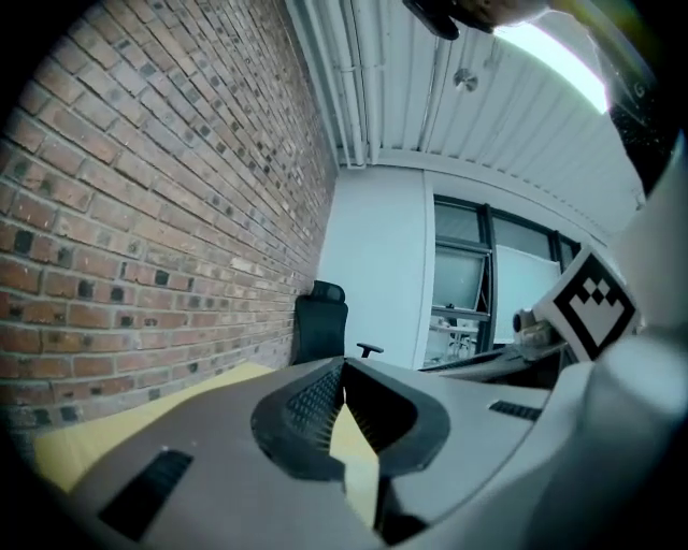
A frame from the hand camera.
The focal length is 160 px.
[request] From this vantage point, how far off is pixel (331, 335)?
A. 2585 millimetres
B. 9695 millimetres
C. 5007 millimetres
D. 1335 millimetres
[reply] D.
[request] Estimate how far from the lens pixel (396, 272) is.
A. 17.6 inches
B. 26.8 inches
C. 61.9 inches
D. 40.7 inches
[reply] C.
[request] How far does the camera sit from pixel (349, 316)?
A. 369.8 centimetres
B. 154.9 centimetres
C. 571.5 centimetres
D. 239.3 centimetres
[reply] B.
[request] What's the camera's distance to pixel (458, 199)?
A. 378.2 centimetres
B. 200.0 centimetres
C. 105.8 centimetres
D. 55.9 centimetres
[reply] B.
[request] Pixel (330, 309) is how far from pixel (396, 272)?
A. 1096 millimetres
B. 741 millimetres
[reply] B.
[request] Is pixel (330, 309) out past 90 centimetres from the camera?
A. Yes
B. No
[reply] A.
